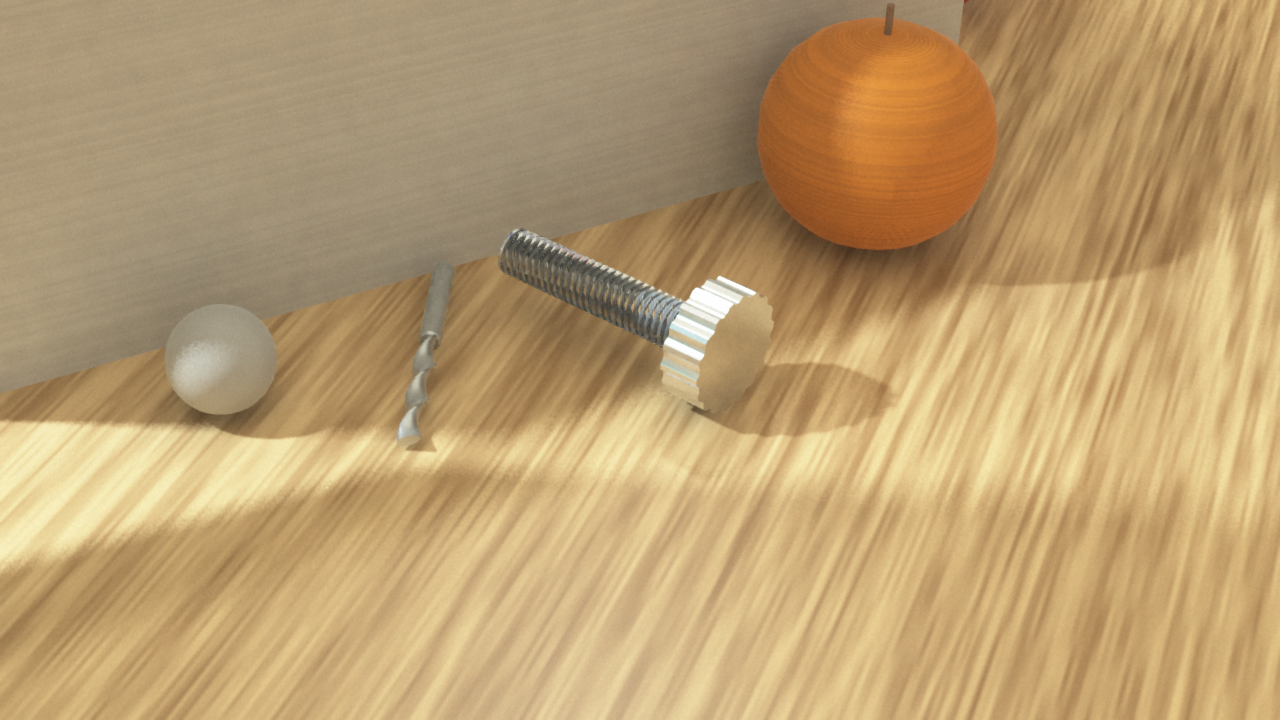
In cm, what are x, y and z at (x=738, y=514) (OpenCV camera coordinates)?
(2.8, 4.3, 62.1)

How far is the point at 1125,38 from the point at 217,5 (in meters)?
0.403

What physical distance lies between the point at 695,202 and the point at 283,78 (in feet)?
0.553

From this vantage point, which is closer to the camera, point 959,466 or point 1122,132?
point 959,466

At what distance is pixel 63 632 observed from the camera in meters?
0.570

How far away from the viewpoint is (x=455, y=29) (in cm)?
67.6

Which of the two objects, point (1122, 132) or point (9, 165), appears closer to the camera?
point (9, 165)

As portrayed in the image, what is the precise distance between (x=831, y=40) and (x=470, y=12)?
11.9cm

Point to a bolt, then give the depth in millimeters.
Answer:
[690, 333], 639 millimeters

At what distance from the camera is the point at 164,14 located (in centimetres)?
62.1

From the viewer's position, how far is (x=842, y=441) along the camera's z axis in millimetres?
651

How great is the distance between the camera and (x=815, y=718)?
21.82 inches

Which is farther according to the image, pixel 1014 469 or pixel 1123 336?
pixel 1123 336

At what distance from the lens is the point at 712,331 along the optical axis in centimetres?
63.8

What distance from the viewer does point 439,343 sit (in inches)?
26.76

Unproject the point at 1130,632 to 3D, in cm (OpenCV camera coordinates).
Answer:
(13.0, 7.2, 58.6)

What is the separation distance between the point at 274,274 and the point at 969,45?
320 mm

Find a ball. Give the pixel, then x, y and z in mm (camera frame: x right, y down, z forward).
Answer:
(220, 359), at (-119, 0, 630)

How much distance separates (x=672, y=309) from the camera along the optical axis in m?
0.659
